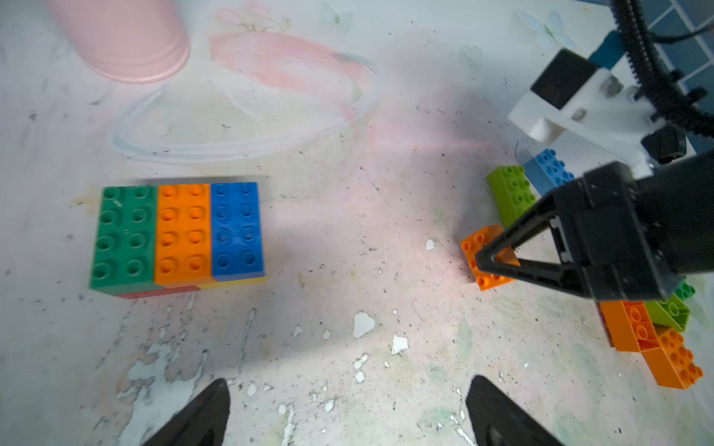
Prompt: gripper-frame offset to the orange lego brick at (182, 265) (centimeters)? Format: JSON Count right and down and forward as positive.
Response: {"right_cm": -10.5, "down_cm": -0.3, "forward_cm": 7.1}

Prompt: How far left/right, up/down and in/out from the fingertips is the pink pen cup (centimeters)? Format: JSON Use signs: + is right and down and forward.
Response: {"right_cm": -17.6, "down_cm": -13.3, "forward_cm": 18.4}

